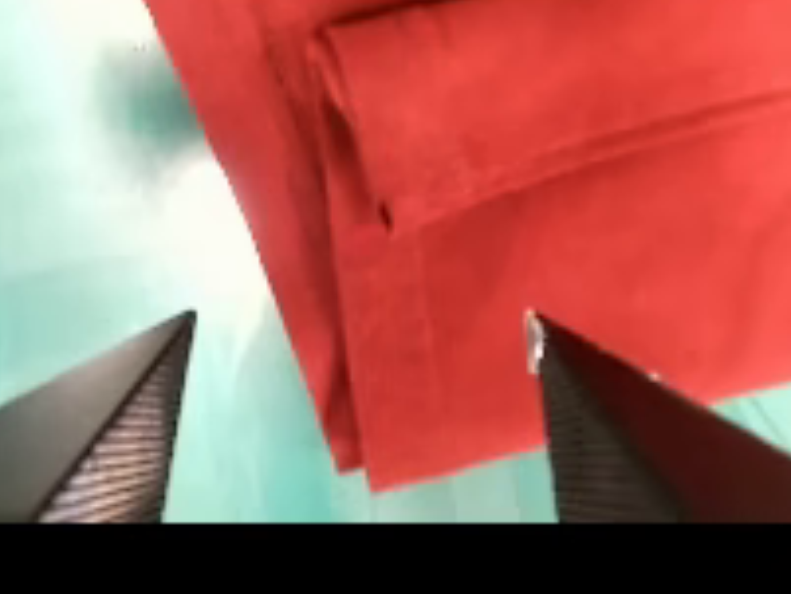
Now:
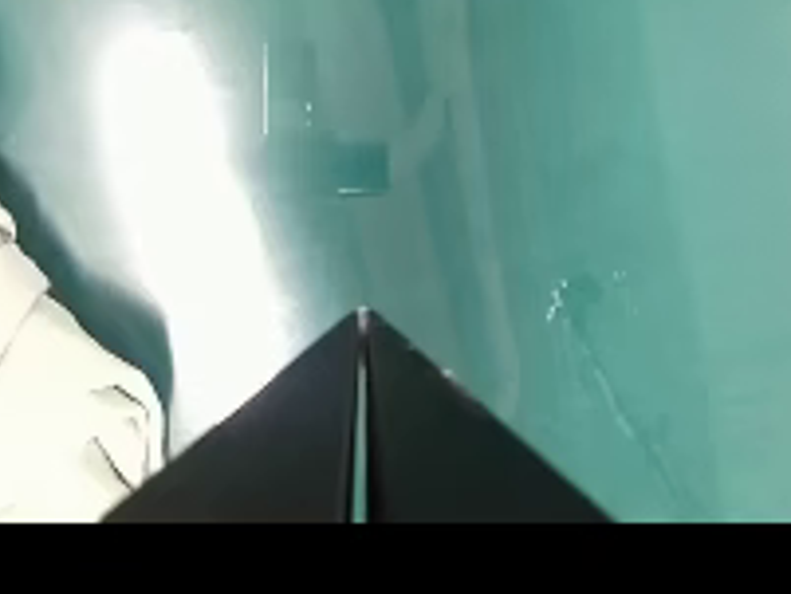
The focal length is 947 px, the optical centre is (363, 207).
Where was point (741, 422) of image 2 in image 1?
out of view
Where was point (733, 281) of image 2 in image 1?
out of view
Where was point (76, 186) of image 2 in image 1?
out of view
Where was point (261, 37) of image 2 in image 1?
out of view
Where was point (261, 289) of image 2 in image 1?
[126, 177]
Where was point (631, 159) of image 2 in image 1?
out of view
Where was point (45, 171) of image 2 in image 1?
out of view
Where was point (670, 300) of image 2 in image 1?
out of view
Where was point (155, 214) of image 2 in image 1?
out of view
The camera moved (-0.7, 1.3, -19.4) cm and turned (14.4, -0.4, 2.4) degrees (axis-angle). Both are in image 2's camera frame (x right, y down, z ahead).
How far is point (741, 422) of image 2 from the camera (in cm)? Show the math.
In image 1: out of view, so can't triangulate
Depth ≈ 41.5 cm
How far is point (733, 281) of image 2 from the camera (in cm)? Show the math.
In image 1: out of view, so can't triangulate
Depth ≈ 40.8 cm
